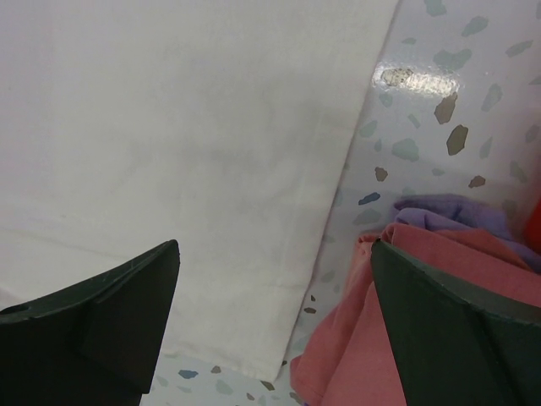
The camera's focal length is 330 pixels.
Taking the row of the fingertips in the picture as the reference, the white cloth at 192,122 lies above it.
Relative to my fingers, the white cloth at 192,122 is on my left.
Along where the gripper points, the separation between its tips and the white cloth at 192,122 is 11.9 cm.
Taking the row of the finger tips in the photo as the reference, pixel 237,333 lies below it.
